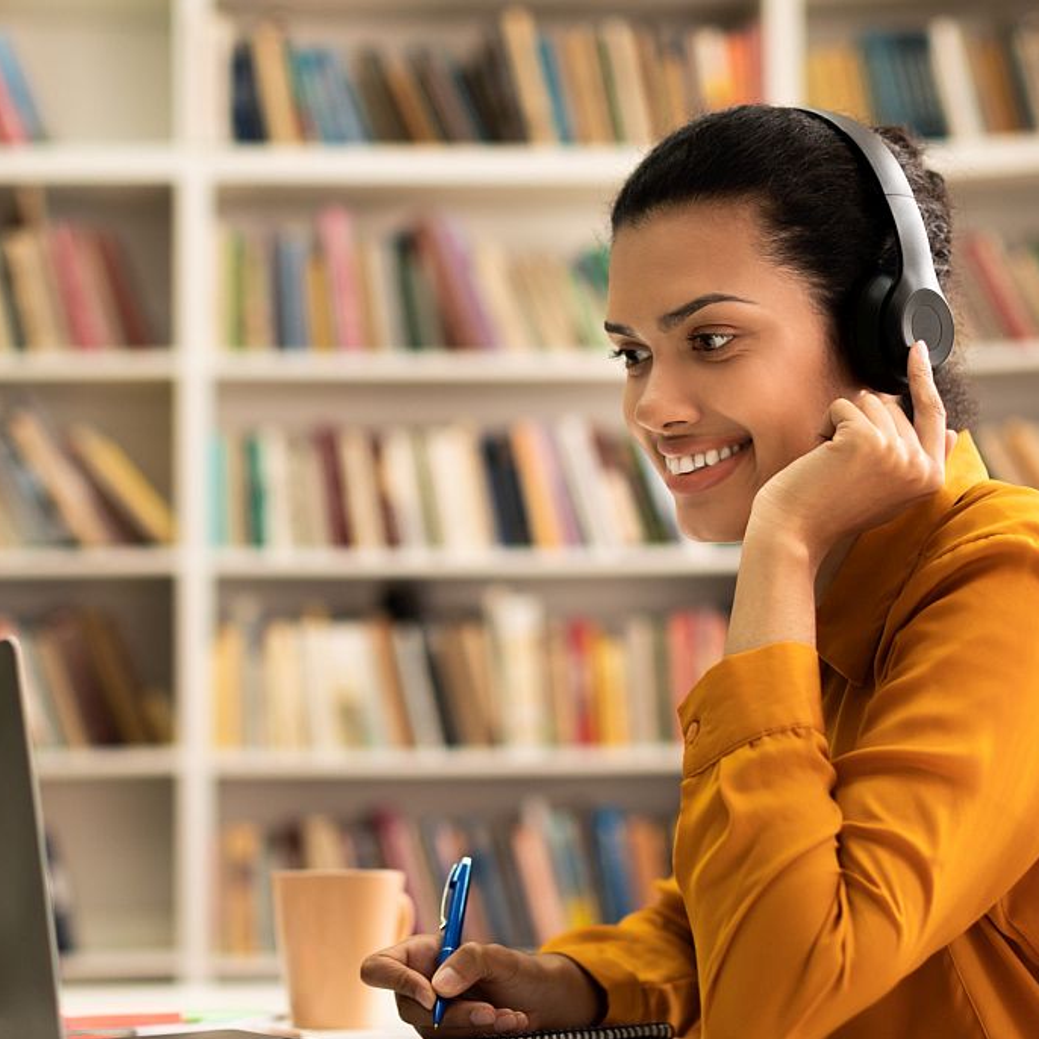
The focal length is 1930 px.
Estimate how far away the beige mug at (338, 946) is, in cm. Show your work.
Edges: (342, 869), (342, 1031)
Actual size ≈ 11.7 cm
Apparent size = 1031 - 869 = 162 px
Depth = focal length * actual size / apparent size = 1930 * 11.7 / 162 = 139.4 cm
